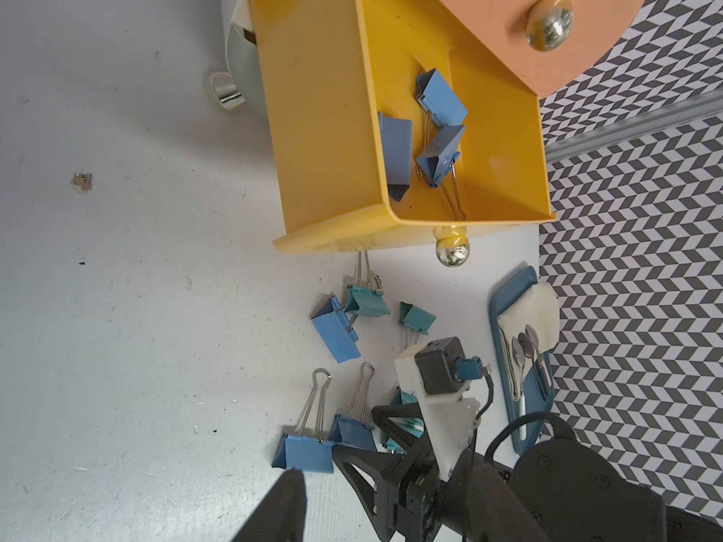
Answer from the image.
Q: If the blue binder clip at (304, 454) switched sides relative to the gripper, would it end up on the camera's left?
A: no
Q: Seen from the wrist camera, if the blue binder clip at (304, 454) were carried over to a box held by the gripper, which way would the blue binder clip at (304, 454) move, right or left?
A: right
